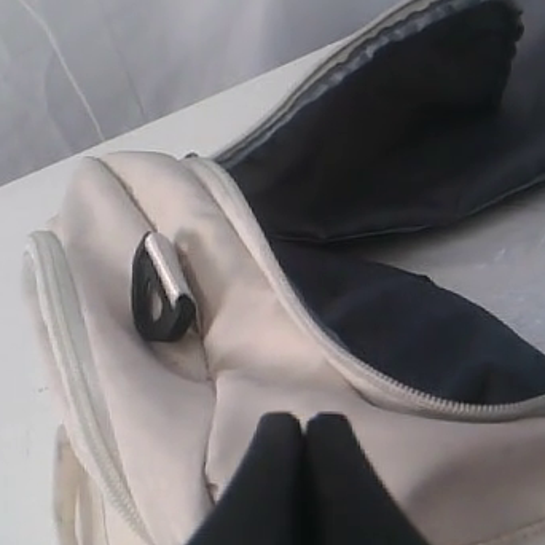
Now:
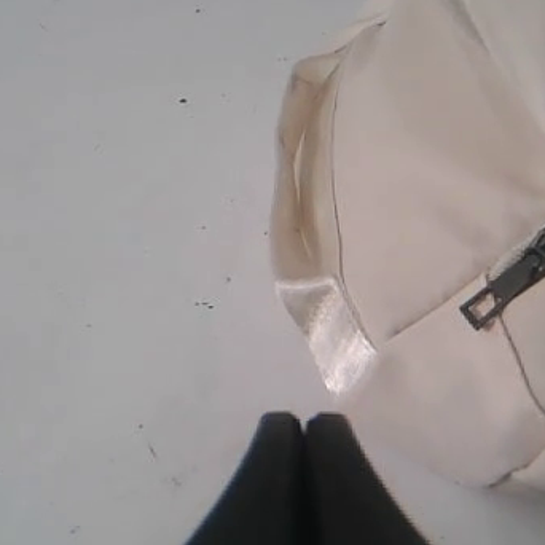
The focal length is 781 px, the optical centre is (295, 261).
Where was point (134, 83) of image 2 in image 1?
out of view
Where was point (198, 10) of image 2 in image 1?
out of view
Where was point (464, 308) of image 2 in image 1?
out of view
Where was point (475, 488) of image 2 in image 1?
out of view
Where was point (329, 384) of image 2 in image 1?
out of view
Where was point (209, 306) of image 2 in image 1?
out of view
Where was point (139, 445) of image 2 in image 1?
out of view
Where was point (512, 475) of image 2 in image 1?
out of view
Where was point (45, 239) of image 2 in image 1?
out of view
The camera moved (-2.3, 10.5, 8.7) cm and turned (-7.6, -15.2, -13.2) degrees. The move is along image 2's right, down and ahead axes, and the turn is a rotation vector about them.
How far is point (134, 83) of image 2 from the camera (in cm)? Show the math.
Match in image 1: out of view, so can't triangulate
Estimated depth ~ 47.4 cm
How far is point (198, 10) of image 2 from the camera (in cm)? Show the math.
Match in image 1: out of view, so can't triangulate
Estimated depth ~ 52.2 cm
